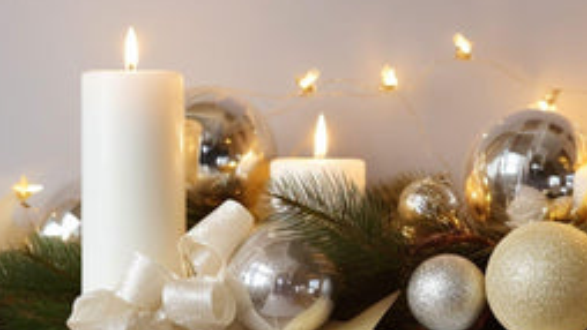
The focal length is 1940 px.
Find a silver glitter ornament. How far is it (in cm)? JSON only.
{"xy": [523, 169], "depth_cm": 137.0}
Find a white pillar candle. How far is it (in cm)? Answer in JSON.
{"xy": [130, 169], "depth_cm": 128.5}
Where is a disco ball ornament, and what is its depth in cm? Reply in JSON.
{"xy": [225, 148], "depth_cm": 142.4}
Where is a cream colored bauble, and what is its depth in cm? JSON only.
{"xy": [546, 282], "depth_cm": 124.9}
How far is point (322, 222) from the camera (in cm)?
132.0
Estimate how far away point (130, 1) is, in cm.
151.9
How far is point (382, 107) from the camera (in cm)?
152.2
